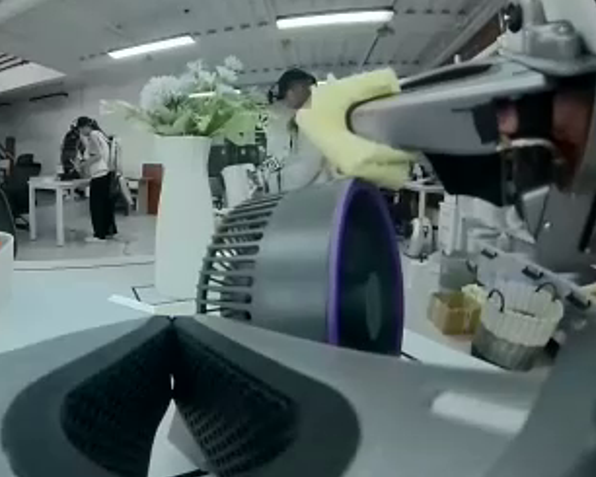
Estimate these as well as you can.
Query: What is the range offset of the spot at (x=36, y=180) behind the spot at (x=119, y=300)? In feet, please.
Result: 6.6 ft
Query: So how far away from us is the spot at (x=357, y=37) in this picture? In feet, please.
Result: 13.1 ft
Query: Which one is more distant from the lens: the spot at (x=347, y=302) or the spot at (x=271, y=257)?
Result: the spot at (x=347, y=302)
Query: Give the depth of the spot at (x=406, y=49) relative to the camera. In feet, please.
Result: 14.9 ft
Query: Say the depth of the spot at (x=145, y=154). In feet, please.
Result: 15.5 ft
